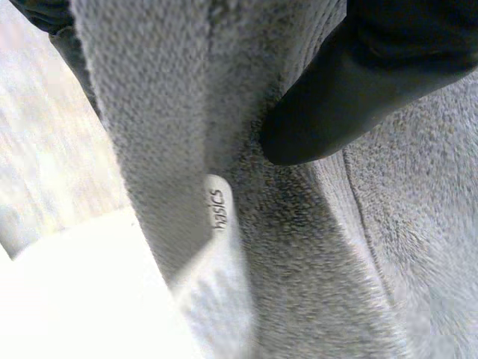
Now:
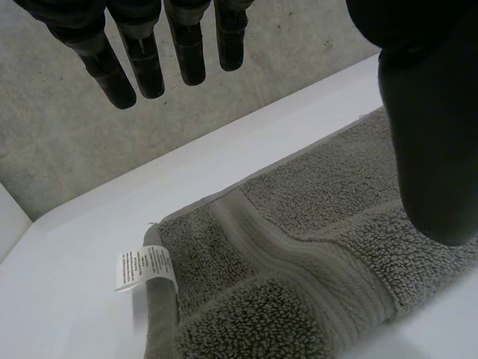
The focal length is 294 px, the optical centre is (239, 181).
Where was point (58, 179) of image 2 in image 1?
[43, 219]
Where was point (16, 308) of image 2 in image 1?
out of view
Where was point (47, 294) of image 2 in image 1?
out of view
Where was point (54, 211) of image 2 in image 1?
[36, 250]
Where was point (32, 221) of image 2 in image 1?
[11, 256]
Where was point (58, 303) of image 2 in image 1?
out of view
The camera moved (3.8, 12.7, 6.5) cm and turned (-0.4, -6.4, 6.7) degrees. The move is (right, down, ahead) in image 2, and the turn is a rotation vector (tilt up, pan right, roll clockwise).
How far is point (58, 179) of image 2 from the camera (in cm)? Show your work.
In image 1: (43, 219)
Lens distortion: small
Without the rotation = (43, 219) rotated by (0.4, 6.4, -6.7) degrees = (93, 234)
Parallax in y = 234 − 179 = 55 px
Pixels from centre = 234 − 181 = 53 px
Depth = (focal length × move down − pixels from centre × move ahead) / parallax = (294 × 12.7 − 53 × 6.5) / 55 = (3733.8 − 344.5) / 55 = 3389.3 / 55 = 61.6 cm
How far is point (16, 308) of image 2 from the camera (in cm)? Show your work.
In image 1: out of view, so can't triangulate
Estimated depth ≈ 33.9 cm
